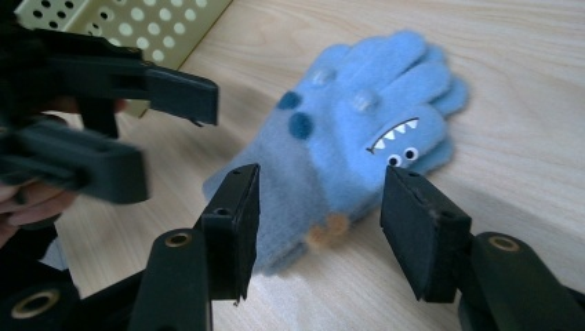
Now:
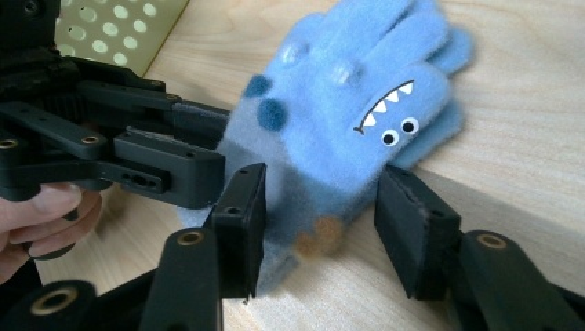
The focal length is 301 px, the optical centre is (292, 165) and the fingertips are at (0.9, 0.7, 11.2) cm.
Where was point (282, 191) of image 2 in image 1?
[301, 189]
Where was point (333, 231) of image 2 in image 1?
[342, 226]
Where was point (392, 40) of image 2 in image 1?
[405, 81]
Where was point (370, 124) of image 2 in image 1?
[380, 148]
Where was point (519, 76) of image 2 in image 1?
[499, 124]
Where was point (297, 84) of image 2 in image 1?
[324, 104]
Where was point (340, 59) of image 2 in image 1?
[361, 90]
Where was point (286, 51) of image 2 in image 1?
[317, 75]
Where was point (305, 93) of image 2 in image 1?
[330, 112]
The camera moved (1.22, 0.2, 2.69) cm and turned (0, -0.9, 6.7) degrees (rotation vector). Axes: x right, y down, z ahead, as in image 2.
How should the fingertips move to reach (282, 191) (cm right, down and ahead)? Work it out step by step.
Match in image 1: (301, 189)
Lens distortion: small
With the camera's turn undone = (301, 189) rotated by (0, 0.9, -6.7) degrees = (308, 188)
Shift in x = 308 - 282 = 26 px
Pixels from centre = 308 - 292 = 16 px
Depth = (focal length × move right - pixels from centre × move ahead) / shift = (301 × 1.22 - 16 × 2.69) / 26 = (367.22 - 43.04) / 26 = 324.18 / 26 = 12.5 cm
Right of the camera = (x - centre x) × depth / focal length = (282 - 292) × 12.5 / 301 = -0.4 cm
Down from the camera = (y - centre y) × depth / focal length = (191 - 165) × 12.5 / 301 = 1.1 cm
Offset = (right, down, depth) - fingertips = (-0.4, 1.1, 12.5) - (0.9, 0.7, 11.2) = (-1.3, 0.4, 1.3) cm
Would the fingertips close on that exact spot? maybe
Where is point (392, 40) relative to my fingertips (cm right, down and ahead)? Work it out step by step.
Match in image 1: (405, 81)
Lens distortion: small
With the camera's turn undone = (405, 81) rotated by (0, 0.9, -6.7) degrees = (400, 68)
Shift in y = 68 - 40 = 28 px
Pixels from centre = 68 - 165 = -97 px
Depth = (focal length × move down - pixels from centre × move ahead) / shift = (301 × 0.2 - (-97) × 2.69) / 28 = (60.2 - (-260.93)) / 28 = 321.13 / 28 = 11.5 cm
Right of the camera = (x - centre x) × depth / focal length = (392 - 292) × 11.5 / 301 = 3.8 cm
Down from the camera = (y - centre y) × depth / focal length = (40 - 165) × 11.5 / 301 = -4.8 cm
Offset = (right, down, depth) - fingertips = (3.8, -4.8, 11.5) - (0.9, 0.7, 11.2) = (2.9, -5.5, 0.3) cm
Would the fingertips close on that exact spot? no
